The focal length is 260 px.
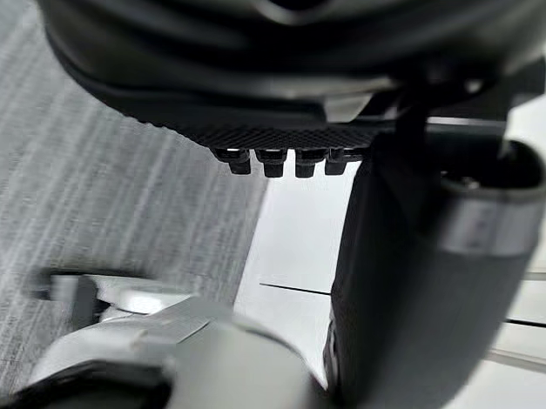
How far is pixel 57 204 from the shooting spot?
1.675 ft

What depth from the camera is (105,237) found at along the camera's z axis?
1.755 feet

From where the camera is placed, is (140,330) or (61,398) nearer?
(61,398)

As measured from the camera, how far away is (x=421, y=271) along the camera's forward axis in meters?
0.041

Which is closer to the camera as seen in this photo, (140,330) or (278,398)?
(278,398)

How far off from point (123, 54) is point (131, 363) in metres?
0.091

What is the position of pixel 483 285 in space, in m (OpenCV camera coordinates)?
(0.034, 0.013, 0.040)

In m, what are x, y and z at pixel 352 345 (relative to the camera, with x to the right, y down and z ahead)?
(0.018, 0.031, 0.055)

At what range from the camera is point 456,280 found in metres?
0.040

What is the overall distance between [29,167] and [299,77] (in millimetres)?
643

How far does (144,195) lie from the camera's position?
22.97 inches

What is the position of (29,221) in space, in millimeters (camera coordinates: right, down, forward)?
(-440, 31, 487)

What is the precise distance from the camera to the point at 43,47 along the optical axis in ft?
1.790

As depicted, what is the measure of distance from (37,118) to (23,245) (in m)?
0.241

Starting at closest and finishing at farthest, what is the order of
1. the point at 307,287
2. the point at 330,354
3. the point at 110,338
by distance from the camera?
the point at 330,354
the point at 110,338
the point at 307,287

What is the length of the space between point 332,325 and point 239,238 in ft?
2.025

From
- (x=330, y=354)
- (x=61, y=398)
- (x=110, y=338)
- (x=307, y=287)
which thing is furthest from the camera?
(x=307, y=287)

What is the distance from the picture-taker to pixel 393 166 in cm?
4.6

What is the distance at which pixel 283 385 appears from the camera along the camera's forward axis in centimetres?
9.0

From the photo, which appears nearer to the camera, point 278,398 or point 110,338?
point 278,398

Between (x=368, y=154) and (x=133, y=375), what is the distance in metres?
0.093

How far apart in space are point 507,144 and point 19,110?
71.4cm

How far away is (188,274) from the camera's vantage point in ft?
1.956
